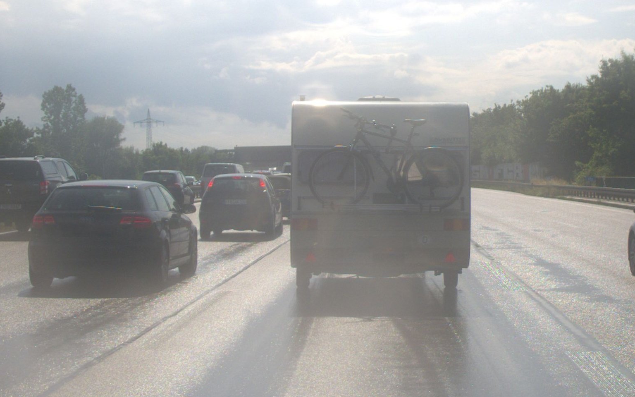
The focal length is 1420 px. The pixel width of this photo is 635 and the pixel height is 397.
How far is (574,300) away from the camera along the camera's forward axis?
16.7m

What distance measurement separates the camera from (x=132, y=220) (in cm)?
1748

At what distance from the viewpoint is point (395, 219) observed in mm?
16450

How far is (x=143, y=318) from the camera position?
1406cm

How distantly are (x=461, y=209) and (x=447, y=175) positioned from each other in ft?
11.8

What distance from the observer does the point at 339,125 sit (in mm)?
16644

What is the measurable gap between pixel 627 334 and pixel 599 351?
4.88 ft

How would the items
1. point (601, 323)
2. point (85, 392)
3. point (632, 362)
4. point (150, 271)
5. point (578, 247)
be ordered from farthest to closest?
point (578, 247) → point (150, 271) → point (601, 323) → point (632, 362) → point (85, 392)

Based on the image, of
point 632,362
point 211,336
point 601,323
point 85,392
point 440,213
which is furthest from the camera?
point 440,213

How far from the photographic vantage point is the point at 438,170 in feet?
65.3

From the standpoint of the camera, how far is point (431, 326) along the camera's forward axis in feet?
54.5

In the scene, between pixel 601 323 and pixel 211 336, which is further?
pixel 601 323

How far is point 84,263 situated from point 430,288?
4.27 metres

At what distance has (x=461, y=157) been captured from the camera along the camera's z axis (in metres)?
16.0

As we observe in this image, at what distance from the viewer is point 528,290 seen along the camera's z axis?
1780 centimetres

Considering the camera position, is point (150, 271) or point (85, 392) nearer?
point (85, 392)

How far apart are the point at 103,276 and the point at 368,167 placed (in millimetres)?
3619

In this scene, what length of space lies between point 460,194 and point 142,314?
407 centimetres

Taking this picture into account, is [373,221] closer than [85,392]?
No

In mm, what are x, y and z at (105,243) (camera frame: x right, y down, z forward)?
(-2605, 548, 17421)

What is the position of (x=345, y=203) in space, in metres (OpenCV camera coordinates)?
(0.33, 0.05, 16.48)

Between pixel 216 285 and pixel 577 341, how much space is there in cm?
708

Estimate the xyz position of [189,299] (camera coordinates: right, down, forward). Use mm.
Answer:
(-1491, 1172, 16598)
